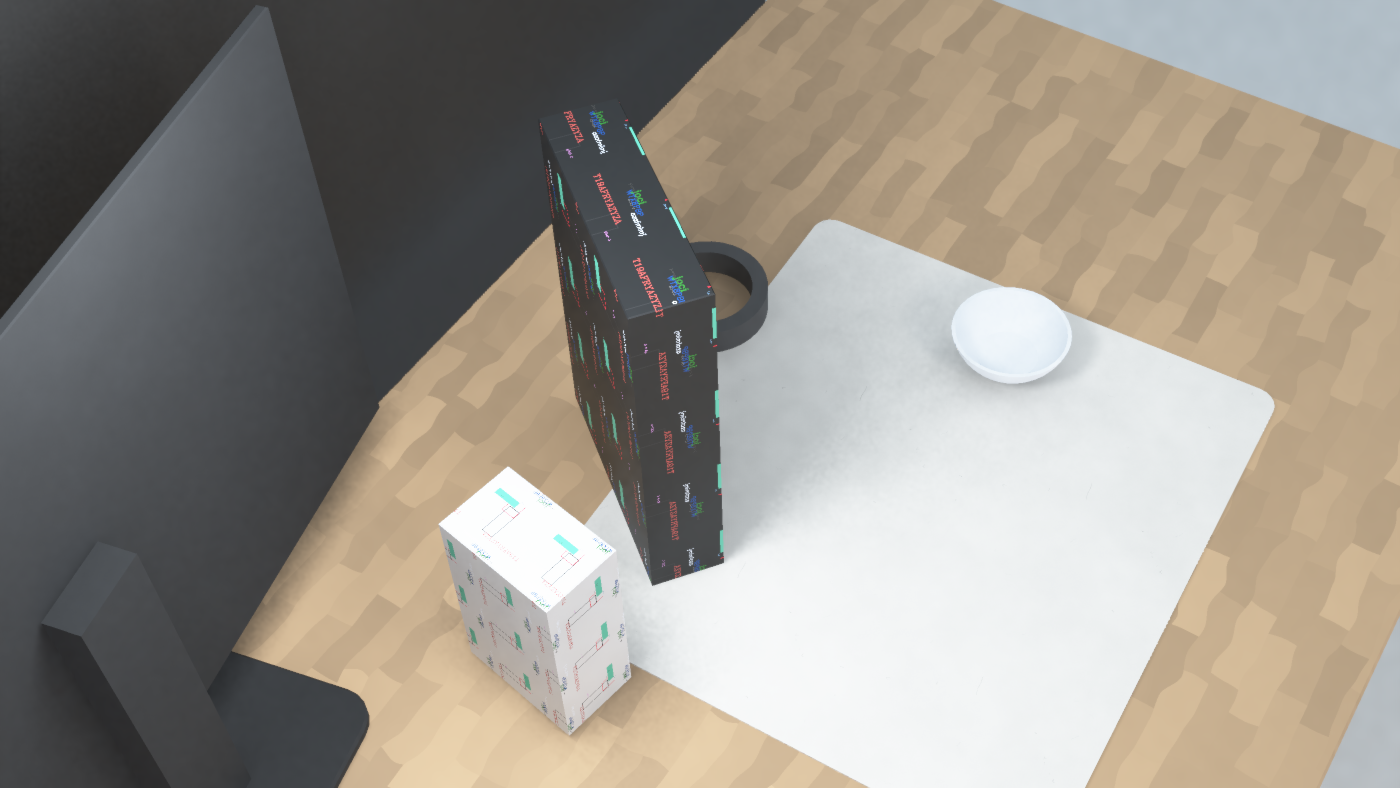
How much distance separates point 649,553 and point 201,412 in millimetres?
338

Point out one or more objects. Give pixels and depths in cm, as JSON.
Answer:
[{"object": "bowl", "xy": [1011, 334], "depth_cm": 138.0}]

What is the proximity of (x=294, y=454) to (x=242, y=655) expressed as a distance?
164 millimetres

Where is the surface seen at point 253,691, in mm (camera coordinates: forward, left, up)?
(1191, 308, -205)

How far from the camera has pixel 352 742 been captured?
45.84 inches

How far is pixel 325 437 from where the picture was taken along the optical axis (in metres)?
1.186

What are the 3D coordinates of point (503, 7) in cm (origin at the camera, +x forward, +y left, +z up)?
(142.1, 16.2, 31.8)

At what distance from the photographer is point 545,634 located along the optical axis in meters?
1.075

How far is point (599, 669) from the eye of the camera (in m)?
1.151

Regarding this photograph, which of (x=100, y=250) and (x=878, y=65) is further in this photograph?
(x=878, y=65)

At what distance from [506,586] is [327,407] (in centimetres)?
20.3

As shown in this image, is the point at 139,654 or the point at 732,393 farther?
the point at 732,393

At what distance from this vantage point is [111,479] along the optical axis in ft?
3.102

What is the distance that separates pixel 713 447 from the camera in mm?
1144

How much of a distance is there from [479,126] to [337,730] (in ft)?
1.792

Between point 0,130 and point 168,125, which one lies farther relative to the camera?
point 0,130

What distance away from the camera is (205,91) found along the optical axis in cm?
93.6

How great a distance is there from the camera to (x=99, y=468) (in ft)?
3.057
